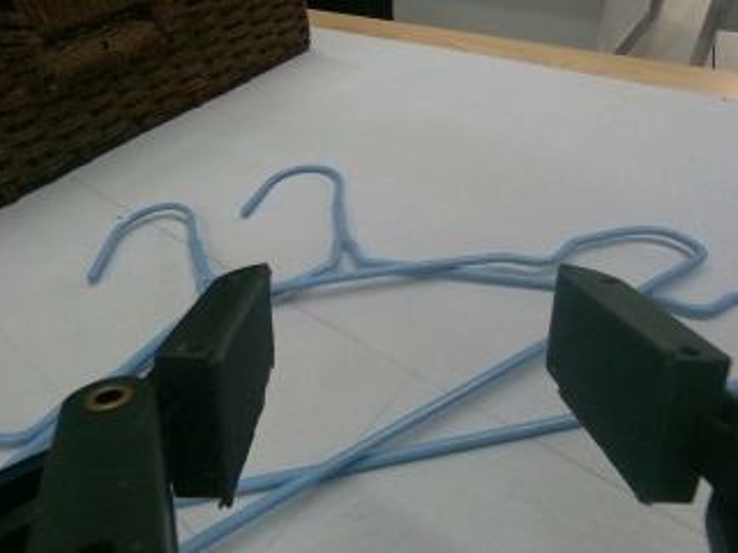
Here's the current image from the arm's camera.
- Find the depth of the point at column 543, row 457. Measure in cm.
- The point at column 543, row 457 sits about 17.0 centimeters away.
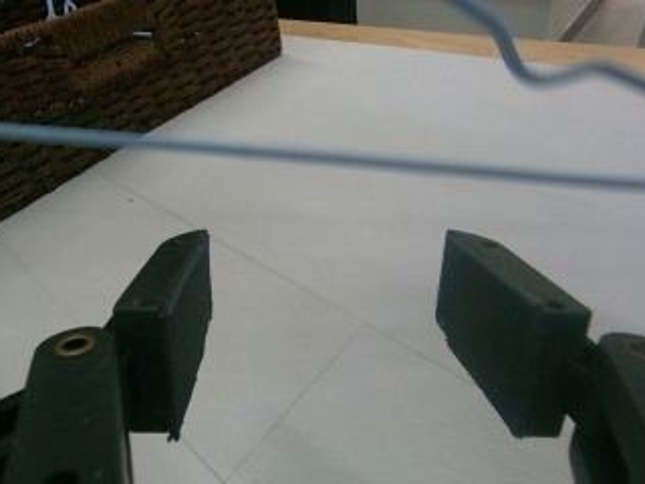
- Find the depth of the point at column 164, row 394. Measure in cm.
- The point at column 164, row 394 sits about 7.1 centimeters away.
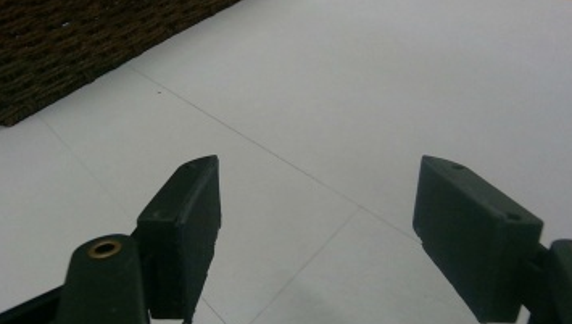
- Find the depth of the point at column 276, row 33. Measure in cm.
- The point at column 276, row 33 sits about 34.8 centimeters away.
